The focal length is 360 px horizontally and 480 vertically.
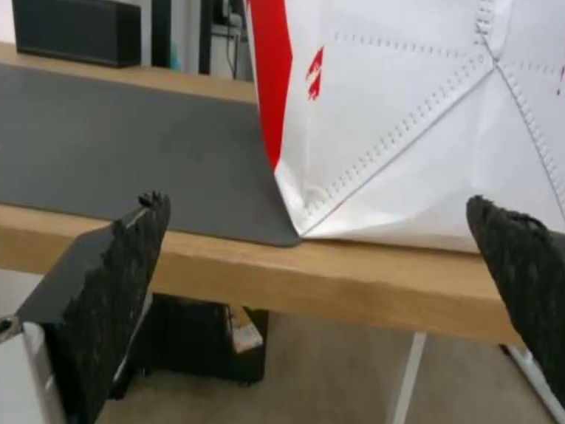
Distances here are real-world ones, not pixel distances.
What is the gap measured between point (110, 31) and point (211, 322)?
842 millimetres

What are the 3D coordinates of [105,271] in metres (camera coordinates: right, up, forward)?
(-0.045, -0.011, 0.092)

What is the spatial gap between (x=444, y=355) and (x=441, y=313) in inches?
56.17

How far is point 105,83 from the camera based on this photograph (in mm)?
582

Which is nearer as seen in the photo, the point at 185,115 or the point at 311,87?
the point at 311,87

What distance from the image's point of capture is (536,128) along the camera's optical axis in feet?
0.686

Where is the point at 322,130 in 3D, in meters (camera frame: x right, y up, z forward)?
(0.024, 0.037, 0.214)

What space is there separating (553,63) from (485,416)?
1315 mm

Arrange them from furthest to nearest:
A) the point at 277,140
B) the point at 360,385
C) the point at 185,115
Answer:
the point at 360,385 > the point at 185,115 > the point at 277,140

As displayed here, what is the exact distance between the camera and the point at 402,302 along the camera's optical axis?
20.1 centimetres

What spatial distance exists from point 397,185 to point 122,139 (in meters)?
0.269

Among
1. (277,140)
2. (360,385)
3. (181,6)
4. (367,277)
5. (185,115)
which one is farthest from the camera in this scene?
(360,385)

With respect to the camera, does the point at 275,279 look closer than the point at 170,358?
Yes

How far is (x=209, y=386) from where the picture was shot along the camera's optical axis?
1201 mm

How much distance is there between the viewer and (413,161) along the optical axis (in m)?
0.212

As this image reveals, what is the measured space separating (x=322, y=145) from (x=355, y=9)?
61mm

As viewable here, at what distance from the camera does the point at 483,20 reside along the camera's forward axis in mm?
198

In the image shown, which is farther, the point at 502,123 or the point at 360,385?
the point at 360,385

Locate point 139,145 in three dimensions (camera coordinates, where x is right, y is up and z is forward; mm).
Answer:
(-137, 48, 348)

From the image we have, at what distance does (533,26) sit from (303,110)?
0.135 metres

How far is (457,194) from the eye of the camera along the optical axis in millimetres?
215

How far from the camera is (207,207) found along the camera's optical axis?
0.824 ft

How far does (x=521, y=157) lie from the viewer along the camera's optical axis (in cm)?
21.2
